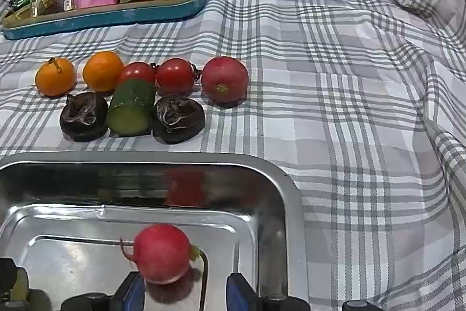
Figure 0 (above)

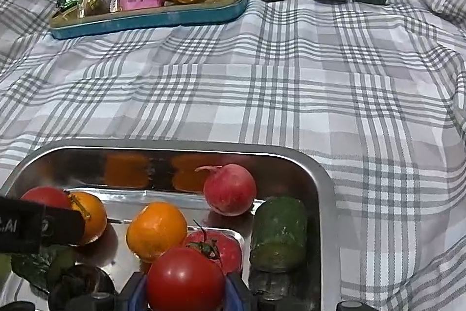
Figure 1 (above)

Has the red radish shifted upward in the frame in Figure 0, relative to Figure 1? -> Yes
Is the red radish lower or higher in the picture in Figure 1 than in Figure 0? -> Lower
